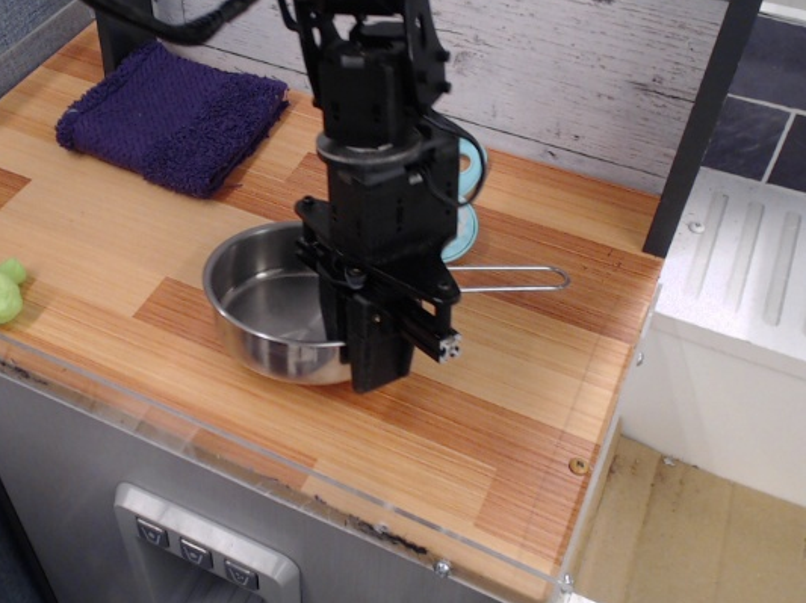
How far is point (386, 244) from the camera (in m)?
0.357
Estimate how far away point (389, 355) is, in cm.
38.4
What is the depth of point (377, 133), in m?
0.336
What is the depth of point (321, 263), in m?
0.387
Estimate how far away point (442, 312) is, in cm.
33.7
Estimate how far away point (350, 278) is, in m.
0.381
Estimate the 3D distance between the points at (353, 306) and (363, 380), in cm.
3.4
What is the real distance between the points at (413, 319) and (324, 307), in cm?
5.2
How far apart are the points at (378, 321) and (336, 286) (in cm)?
2.7
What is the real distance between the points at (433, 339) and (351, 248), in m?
0.050
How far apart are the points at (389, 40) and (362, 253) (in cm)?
8.1
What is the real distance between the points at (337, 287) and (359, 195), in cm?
5.0
